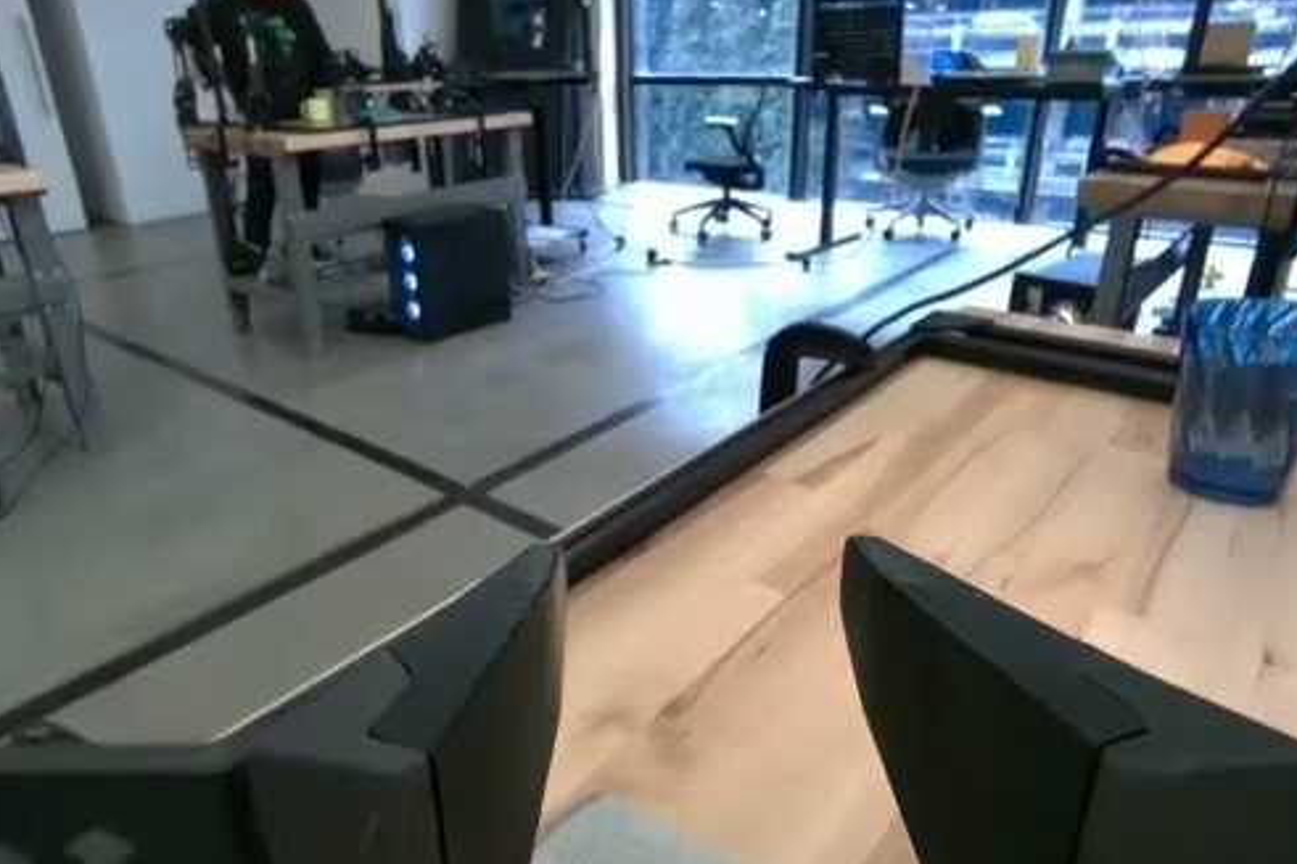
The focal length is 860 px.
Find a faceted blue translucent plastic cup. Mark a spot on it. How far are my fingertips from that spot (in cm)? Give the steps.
Where the fingertips would meet: at (701, 578), depth ≈ 11.0 cm
Faceted blue translucent plastic cup: at (1266, 350), depth ≈ 52.0 cm
Forward = object depth − fingertip depth = 52.0 − 11.0 = 41.0 cm
Right of the fingertips ≈ 38.6 cm
Down from the fingertips ≈ -6.7 cm
Distance = √(forward² + right² + down²) = √(41.0² + 38.6² + (-6.7)²) = 56.7 cm
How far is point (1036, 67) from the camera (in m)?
3.65
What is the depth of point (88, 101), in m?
5.00
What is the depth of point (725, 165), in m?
5.05
